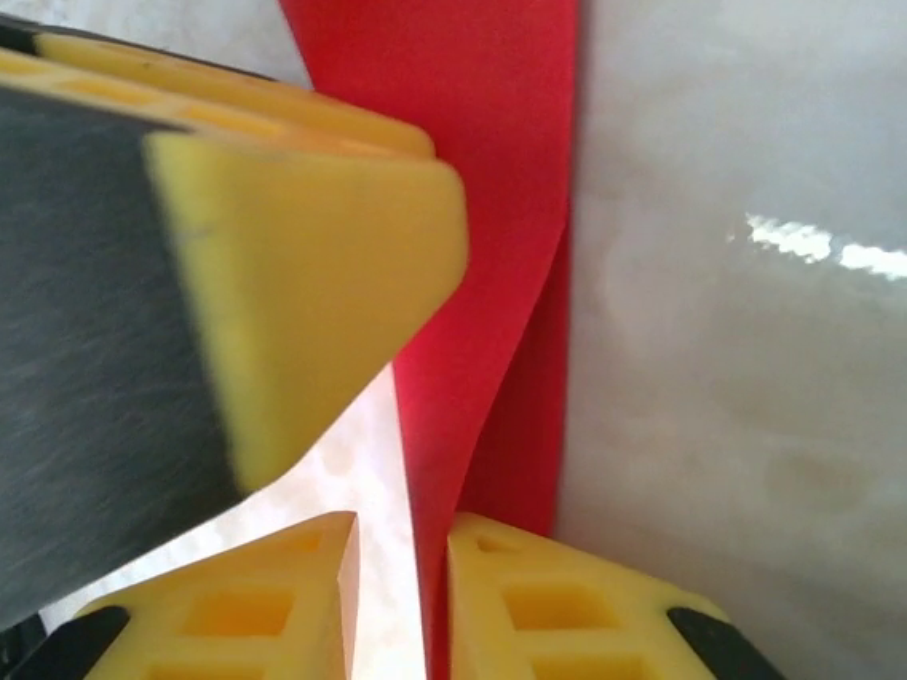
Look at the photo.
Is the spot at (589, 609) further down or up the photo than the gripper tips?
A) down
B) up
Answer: A
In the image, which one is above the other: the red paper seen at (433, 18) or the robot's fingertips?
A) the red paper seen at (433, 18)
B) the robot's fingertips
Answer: A
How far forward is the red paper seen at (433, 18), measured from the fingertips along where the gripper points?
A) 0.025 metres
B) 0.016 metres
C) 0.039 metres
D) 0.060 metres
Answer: C
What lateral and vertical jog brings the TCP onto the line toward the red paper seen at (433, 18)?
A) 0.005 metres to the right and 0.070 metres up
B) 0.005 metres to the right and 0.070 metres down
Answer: A
